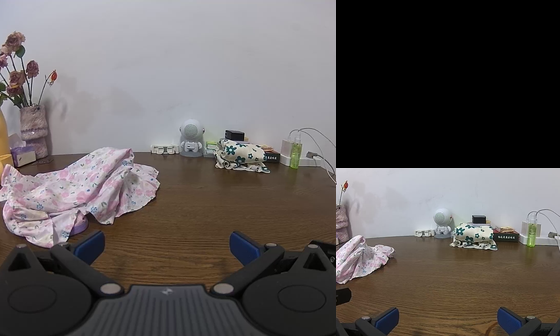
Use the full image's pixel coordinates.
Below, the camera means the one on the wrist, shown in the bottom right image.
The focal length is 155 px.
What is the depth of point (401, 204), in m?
0.72
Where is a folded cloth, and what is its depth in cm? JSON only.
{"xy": [475, 236], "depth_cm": 49.3}
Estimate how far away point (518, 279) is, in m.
0.31
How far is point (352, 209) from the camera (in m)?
0.79
